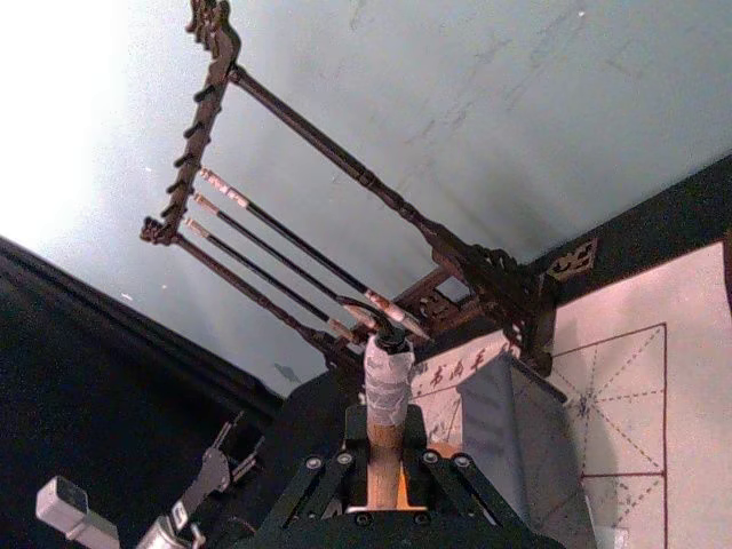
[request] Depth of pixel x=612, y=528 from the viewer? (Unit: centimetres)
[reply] approximately 23.5 cm
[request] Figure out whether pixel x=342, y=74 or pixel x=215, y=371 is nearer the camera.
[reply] pixel x=342, y=74
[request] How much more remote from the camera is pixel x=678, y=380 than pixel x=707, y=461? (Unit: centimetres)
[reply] approximately 3.7 cm
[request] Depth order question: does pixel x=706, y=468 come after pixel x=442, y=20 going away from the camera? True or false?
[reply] false
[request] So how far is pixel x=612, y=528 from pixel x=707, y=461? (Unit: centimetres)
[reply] approximately 5.9 cm
